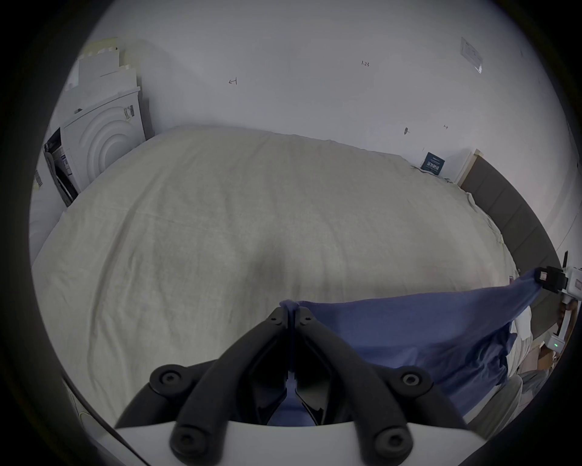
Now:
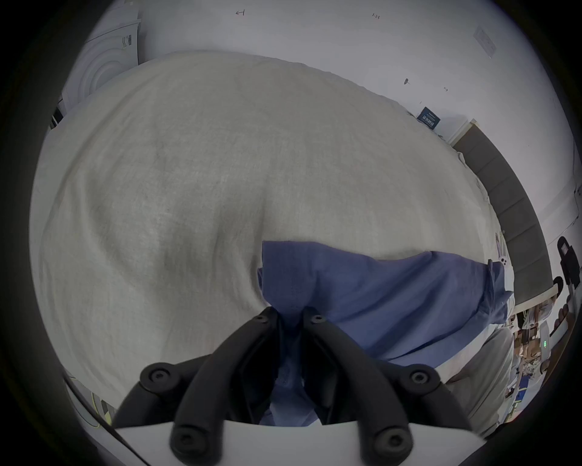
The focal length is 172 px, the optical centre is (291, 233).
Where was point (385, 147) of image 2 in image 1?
[381, 264]
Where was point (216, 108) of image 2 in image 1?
[208, 263]
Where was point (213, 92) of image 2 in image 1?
[205, 231]
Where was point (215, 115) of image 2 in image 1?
[208, 275]
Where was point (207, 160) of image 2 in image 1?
[209, 340]
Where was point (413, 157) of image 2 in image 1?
[413, 255]
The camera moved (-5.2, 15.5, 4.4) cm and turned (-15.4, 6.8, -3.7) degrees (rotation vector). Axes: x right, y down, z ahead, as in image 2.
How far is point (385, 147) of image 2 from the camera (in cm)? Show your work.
Same point in image 1: (381, 264)
Lens distortion: too large to triangulate
Estimated depth ≈ 27.7 cm
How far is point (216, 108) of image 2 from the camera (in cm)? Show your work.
Same point in image 1: (208, 263)
Lens distortion: too large to triangulate
Estimated depth ≈ 19.2 cm
